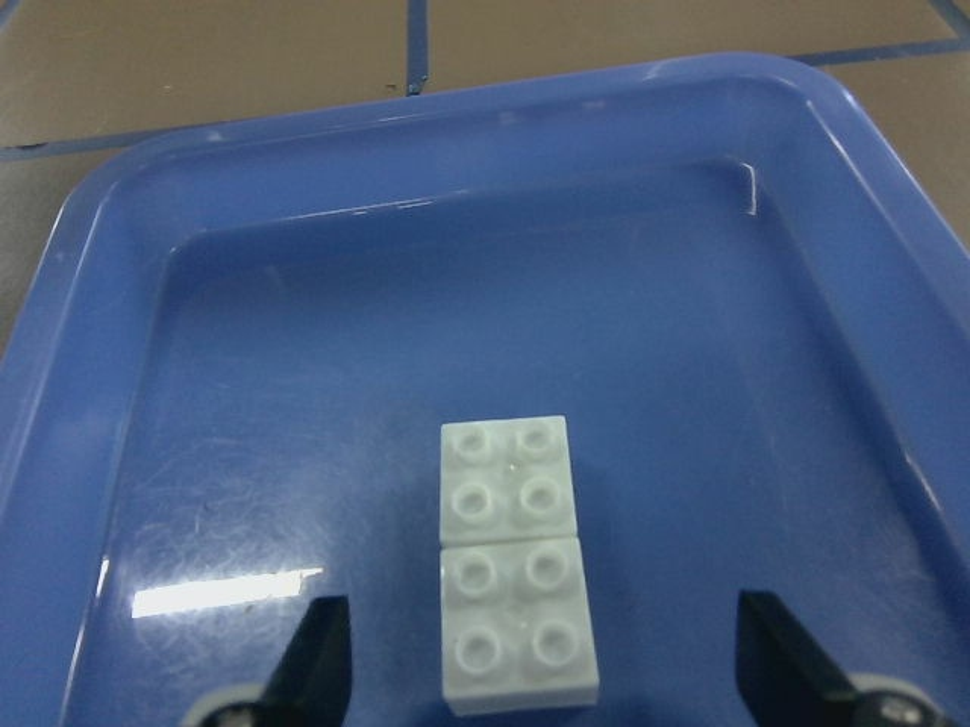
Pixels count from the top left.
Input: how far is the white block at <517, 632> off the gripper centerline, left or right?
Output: Left: 0.006 metres.
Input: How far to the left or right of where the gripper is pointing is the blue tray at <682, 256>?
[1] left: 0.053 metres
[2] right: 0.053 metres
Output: [2]
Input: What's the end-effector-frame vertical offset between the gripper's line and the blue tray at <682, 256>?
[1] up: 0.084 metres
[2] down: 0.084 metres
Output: [1]
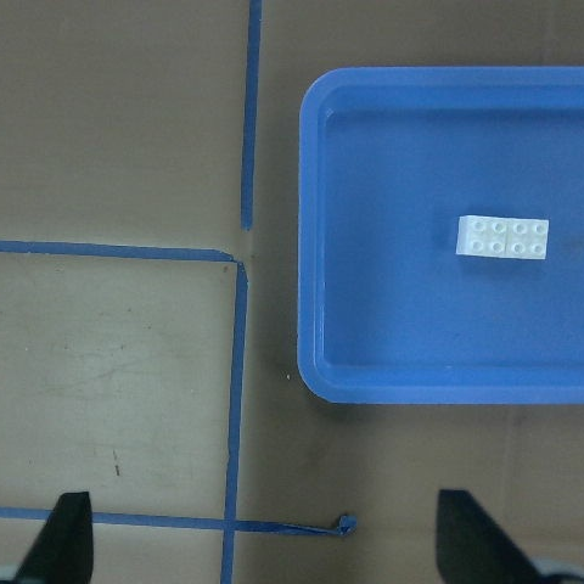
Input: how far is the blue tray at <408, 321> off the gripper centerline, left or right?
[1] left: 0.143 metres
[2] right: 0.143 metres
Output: [2]
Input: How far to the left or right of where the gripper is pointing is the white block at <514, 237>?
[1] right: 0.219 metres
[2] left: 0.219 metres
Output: [1]
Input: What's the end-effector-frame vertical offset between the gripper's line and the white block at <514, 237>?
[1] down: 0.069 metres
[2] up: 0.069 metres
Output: [2]
